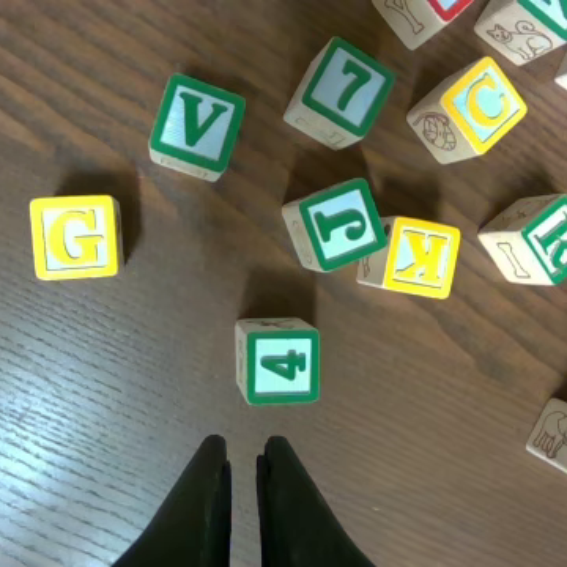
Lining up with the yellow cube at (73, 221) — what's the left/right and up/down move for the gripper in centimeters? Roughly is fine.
left by 6 and up by 1
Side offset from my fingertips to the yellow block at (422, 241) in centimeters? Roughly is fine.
right by 8
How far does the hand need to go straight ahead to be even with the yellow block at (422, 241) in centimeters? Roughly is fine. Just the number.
13
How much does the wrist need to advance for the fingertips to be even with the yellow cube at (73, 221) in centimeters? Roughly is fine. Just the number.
11
